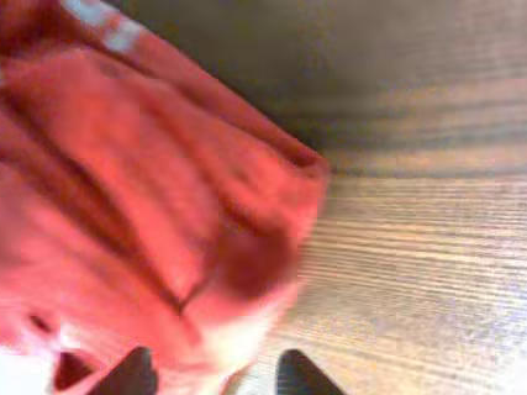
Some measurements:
Q1. The red fabric @ (112, 196) — how much sideways and how much up or down to line up, in centimetres?
A1. left: 4.1 cm, then up: 1.4 cm

Q2. How far away from the viewer does the red fabric @ (112, 196) sit, in centimetres?
A2. approx. 15.9 cm

